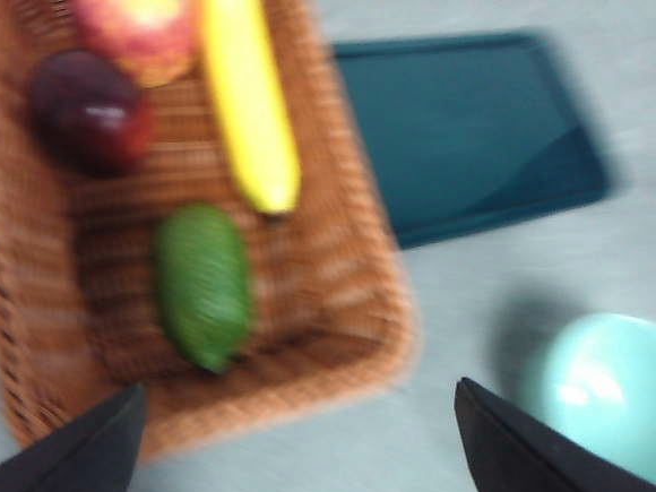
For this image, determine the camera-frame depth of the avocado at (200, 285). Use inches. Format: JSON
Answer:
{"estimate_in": 10.0}
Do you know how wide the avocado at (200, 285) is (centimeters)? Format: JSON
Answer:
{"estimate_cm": 4.8}
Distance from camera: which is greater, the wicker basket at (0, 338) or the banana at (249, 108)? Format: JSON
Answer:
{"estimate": "banana"}
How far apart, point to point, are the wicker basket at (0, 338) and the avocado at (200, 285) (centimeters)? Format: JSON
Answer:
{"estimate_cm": 8.8}
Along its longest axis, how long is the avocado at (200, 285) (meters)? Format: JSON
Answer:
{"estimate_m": 0.088}
